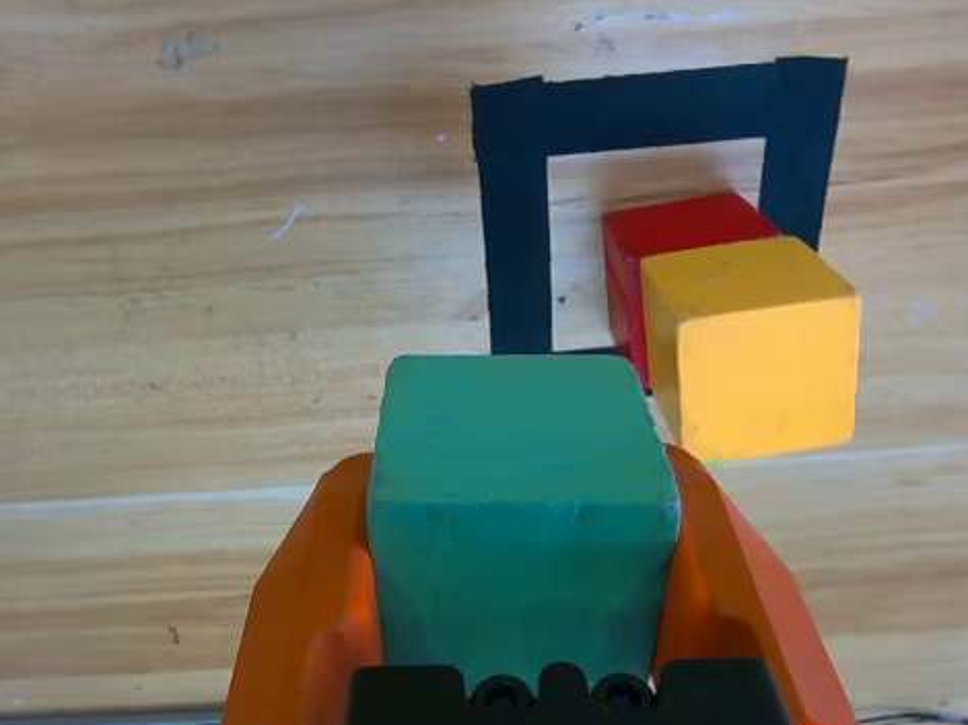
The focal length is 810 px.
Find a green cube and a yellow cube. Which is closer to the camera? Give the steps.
Green cube: pixel (517, 507), depth ≈ 10.8 cm
Yellow cube: pixel (754, 344), depth ≈ 17.6 cm
Compare the depths: 10.8 < 17.6
Closer to the camera: green cube
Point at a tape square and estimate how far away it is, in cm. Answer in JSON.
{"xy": [517, 202], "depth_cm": 24.1}
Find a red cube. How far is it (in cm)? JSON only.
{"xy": [676, 244], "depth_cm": 21.1}
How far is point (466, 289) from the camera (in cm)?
25.5
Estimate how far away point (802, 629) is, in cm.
9.5
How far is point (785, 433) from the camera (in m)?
0.186
